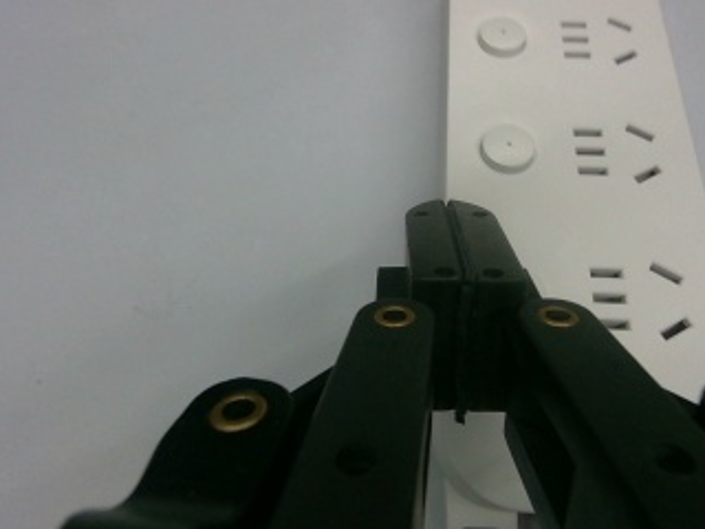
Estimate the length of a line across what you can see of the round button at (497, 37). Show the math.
True size ≈ 1.5 cm
Edges: (479, 37), (525, 37)
Size in the image = 525 - 479 = 46 px
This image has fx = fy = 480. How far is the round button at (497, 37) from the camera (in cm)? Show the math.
Depth = focal length × true size / size in the image = 480 × 1.5 / 46 = 15.7 cm
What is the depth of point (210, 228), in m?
0.16
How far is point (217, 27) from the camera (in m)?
0.20
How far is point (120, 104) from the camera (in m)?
0.18
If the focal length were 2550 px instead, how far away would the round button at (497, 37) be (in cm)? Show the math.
Depth = focal length × true size / size in the image = 2550 × 1.5 / 46 = 83.2 cm
